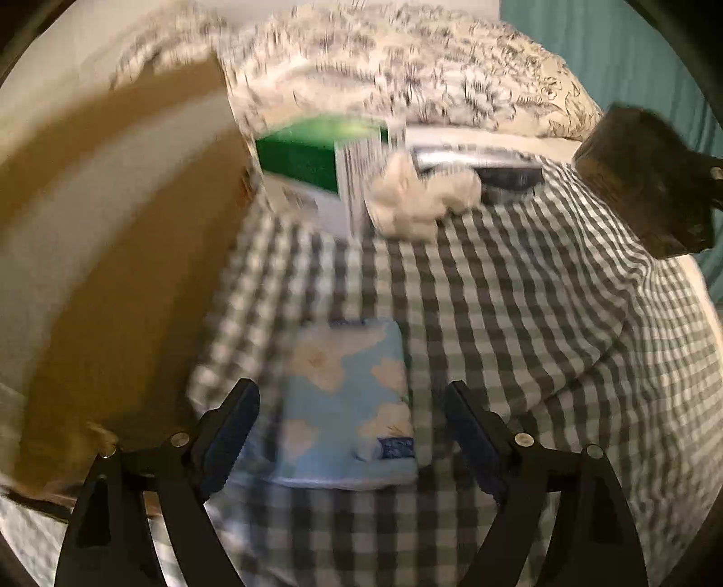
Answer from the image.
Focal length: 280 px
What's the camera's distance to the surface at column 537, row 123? roughly 314 mm
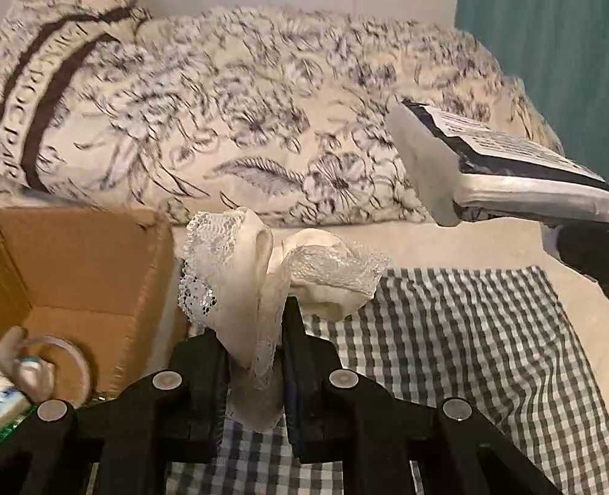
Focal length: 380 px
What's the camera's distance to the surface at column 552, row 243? roughly 158 mm
